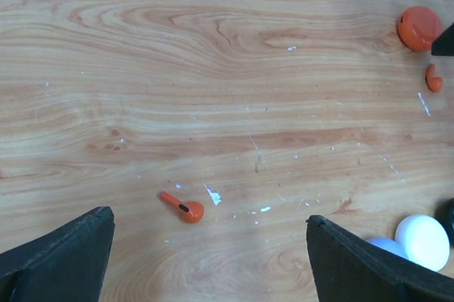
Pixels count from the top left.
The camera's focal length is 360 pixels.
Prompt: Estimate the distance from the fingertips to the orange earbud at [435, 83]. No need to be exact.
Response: 34cm

